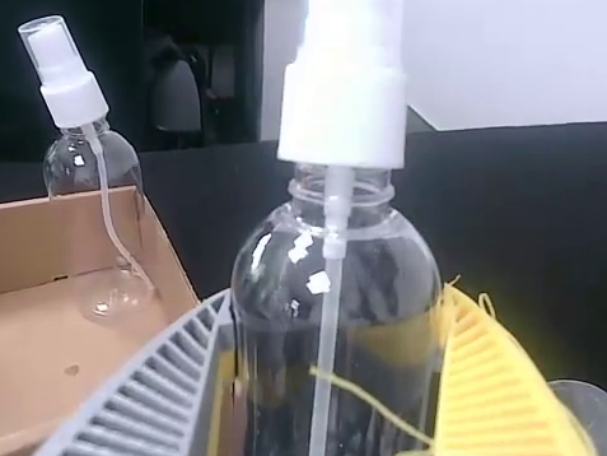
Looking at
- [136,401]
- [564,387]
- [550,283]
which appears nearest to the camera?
[136,401]

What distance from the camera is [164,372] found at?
4.04 inches

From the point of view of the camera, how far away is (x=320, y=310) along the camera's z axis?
107 millimetres

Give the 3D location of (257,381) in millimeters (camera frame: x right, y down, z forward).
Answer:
(-9, 30, 115)

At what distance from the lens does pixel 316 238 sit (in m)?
0.11

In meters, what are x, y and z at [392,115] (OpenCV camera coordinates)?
(0.016, -0.020, 0.103)

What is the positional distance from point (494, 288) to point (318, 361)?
0.39 m

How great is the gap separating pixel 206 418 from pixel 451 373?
4.3 centimetres

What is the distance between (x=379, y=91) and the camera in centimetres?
10.1

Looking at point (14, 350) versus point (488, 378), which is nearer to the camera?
point (488, 378)

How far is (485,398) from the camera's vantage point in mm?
93

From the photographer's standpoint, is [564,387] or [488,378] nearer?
[488,378]

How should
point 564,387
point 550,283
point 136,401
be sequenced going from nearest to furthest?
point 136,401
point 564,387
point 550,283

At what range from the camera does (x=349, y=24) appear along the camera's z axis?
9.9 centimetres

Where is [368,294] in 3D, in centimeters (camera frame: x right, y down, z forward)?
(1.2, 1.2, 10.7)

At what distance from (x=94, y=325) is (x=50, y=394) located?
7.0 centimetres

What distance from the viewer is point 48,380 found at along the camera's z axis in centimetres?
37.1

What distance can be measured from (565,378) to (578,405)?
35 millimetres

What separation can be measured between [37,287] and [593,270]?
1.515 feet

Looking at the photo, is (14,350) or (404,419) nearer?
(404,419)

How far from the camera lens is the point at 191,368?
4.11 inches

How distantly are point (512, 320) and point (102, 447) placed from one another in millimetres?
387

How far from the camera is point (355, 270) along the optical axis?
0.11 metres
